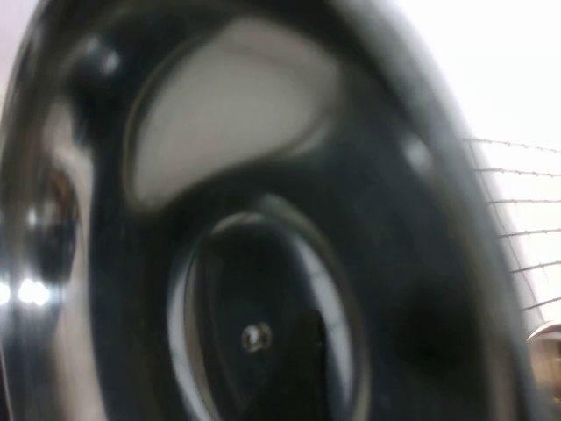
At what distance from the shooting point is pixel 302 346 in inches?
3.77

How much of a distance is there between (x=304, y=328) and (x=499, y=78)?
489 mm

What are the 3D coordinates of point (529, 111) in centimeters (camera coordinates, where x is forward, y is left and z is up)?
(58.1, -27.4, 11.5)

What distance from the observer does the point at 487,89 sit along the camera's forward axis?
525 mm

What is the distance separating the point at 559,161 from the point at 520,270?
0.266 metres

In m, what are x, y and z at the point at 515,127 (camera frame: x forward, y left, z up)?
(0.612, -0.273, 0.103)

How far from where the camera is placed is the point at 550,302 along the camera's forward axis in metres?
0.610

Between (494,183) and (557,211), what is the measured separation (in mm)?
155

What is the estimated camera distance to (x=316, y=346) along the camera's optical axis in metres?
0.094

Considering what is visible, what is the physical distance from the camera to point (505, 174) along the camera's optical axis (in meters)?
0.666

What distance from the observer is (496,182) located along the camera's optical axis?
2.145 ft

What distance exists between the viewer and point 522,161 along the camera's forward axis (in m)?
0.697

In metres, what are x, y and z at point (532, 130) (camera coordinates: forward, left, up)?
(0.639, -0.305, 0.105)

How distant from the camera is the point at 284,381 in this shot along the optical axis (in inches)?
3.31

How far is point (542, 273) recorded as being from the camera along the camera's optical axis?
2.069 ft
